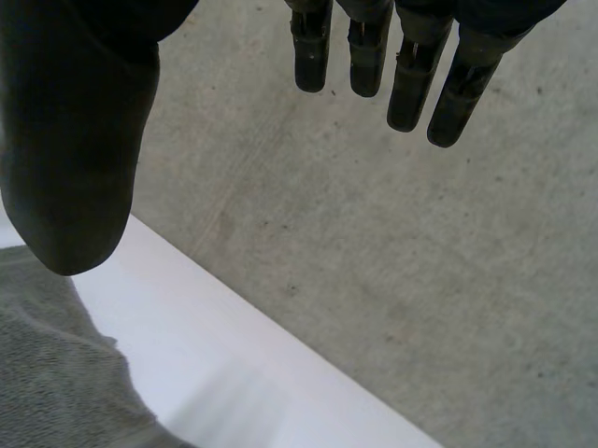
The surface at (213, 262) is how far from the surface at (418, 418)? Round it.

About 48 centimeters, straight-line.

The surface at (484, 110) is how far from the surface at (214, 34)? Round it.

About 52 centimeters, straight-line.

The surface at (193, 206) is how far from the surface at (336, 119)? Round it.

About 33 centimeters, straight-line.

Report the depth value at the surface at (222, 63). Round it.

72 centimeters from the camera.

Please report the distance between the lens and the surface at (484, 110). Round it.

Its depth is about 61 centimeters.

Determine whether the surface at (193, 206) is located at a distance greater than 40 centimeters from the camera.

yep

